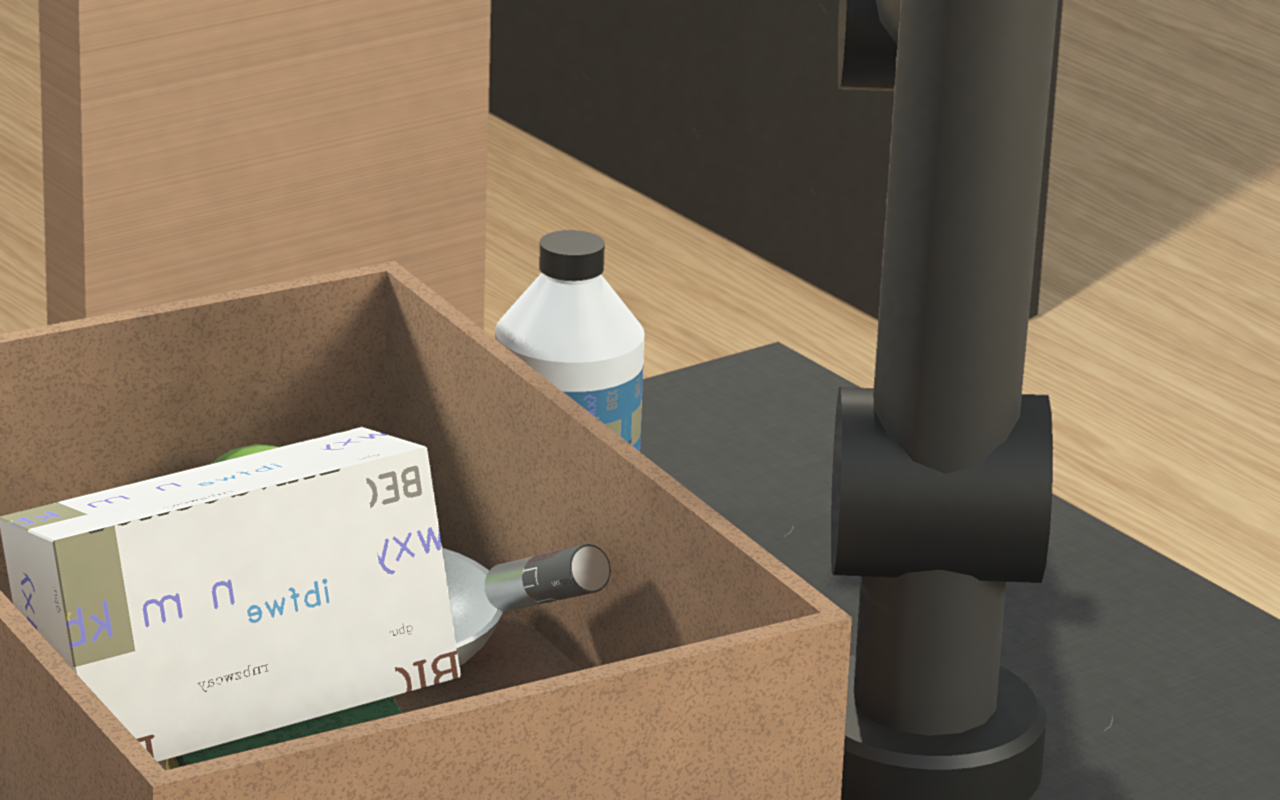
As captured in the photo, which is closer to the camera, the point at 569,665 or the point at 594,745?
the point at 594,745

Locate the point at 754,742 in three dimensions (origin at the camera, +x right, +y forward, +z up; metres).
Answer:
(0.045, 1.667, -0.135)

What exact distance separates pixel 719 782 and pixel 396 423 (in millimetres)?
383

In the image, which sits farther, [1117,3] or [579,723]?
[1117,3]

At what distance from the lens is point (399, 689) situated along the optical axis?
5.713 feet

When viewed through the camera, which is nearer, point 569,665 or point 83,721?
point 83,721

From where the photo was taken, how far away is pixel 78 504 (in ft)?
5.627

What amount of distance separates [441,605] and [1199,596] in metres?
0.402

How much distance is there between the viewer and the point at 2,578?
192.7 cm

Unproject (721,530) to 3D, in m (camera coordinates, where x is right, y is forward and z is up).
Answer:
(0.033, 1.734, -0.054)

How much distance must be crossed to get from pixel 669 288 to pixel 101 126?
87.4 cm

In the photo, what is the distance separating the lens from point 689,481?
2051mm

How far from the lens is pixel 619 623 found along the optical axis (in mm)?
1826

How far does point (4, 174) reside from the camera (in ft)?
13.528

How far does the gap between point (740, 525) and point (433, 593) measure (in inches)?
11.72

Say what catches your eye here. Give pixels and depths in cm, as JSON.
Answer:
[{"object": "box", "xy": [244, 589], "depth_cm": 170.2}]

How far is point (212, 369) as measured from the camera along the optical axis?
194.1cm

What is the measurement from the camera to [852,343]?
3.822 m
